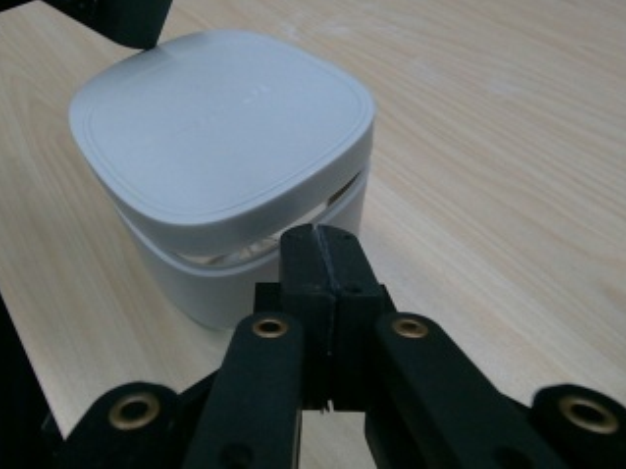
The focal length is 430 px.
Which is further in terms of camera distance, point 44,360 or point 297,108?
point 44,360

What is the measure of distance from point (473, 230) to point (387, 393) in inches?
7.53

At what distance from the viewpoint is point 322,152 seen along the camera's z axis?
116mm

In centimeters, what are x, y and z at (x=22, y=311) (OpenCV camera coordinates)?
(-14.9, 3.9, 20.7)

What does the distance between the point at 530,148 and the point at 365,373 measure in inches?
9.94

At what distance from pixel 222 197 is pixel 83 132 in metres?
0.051

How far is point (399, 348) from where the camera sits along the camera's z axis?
68 millimetres

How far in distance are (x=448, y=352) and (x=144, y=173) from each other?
0.282ft

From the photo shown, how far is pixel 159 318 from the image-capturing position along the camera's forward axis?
8.15 inches

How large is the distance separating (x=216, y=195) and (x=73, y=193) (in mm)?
191

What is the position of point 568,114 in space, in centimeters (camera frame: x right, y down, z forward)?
(17.1, -8.1, 30.0)

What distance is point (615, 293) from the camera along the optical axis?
0.224m

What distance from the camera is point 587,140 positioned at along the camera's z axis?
0.287 metres

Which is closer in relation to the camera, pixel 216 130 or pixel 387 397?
pixel 387 397

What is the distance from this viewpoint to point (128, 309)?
20.9 cm

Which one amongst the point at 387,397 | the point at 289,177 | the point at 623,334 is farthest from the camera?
the point at 623,334

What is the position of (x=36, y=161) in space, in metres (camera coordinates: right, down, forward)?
(-0.182, -0.048, 0.266)

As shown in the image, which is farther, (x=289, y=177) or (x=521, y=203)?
(x=521, y=203)

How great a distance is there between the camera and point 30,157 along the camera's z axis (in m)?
0.268

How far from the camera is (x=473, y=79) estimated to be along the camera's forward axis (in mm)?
322

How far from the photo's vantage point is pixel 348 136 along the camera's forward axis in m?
0.119

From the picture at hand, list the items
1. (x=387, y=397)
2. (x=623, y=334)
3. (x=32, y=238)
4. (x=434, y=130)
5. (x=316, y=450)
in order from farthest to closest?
1. (x=434, y=130)
2. (x=32, y=238)
3. (x=623, y=334)
4. (x=316, y=450)
5. (x=387, y=397)

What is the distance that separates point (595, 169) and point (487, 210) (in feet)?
0.259
